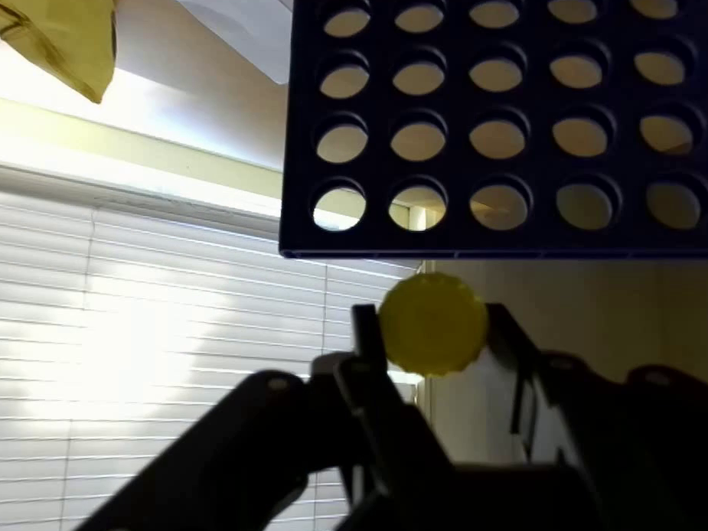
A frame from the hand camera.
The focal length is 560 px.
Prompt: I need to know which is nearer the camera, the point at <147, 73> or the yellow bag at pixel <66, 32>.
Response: The yellow bag at pixel <66, 32>

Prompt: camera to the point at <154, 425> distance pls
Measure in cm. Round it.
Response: Approximately 65 cm

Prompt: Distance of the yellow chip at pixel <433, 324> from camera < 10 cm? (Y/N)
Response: N

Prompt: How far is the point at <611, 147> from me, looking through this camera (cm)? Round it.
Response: Approximately 24 cm

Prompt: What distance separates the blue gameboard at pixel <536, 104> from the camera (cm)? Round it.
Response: Approximately 24 cm

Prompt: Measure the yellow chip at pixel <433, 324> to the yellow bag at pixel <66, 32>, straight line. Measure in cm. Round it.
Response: Approximately 37 cm

